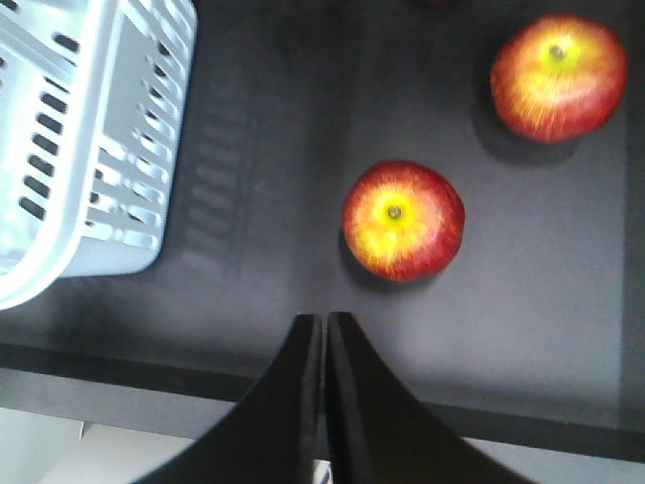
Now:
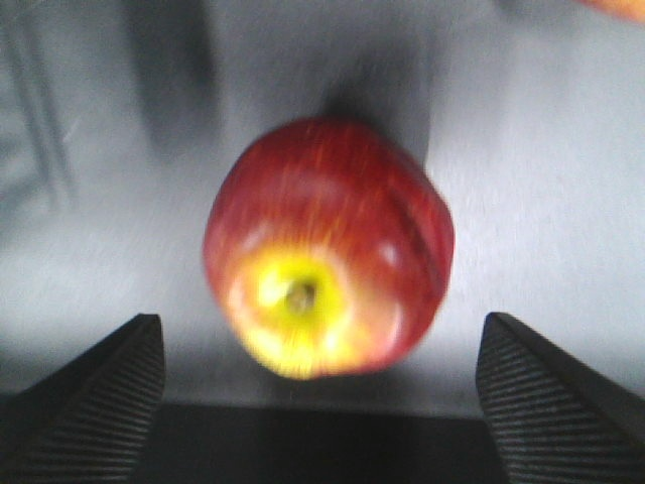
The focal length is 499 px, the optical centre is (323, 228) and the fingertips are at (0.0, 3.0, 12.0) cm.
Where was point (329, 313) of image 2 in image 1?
[406, 221]
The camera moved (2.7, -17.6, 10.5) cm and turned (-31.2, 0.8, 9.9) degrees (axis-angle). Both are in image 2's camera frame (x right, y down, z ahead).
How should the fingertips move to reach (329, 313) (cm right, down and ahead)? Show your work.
Match in image 1: (406, 221)
Lens distortion: small
Corrected for the turn = (406, 221) rotated by (31.2, -0.8, -9.9) degrees = (384, -100)
Disparity in y = -100 - 313 = -413 px
Pixels from centre = -100 - 228 = -328 px
Depth = (focal length · move down - pixels from centre · move ahead) / disparity = (499 · (-17.6) - (-328) · 10.5) / (-413) = (-8782.4 - (-3444)) / (-413) = -5338.4 / (-413) = 12.9 cm
Right of the camera = (x - centre x) · depth / focal length = (329 - 323) · 12.9 / 499 = 0.2 cm
Down from the camera = (y - centre y) · depth / focal length = (313 - 228) · 12.9 / 499 = 2.2 cm
Offset = (right, down, depth) - fingertips = (0.2, 2.2, 12.9) - (0.0, 3.0, 12.0) = (0.2, -0.8, 0.9) cm
Would closing now pinch that exact spot? maybe
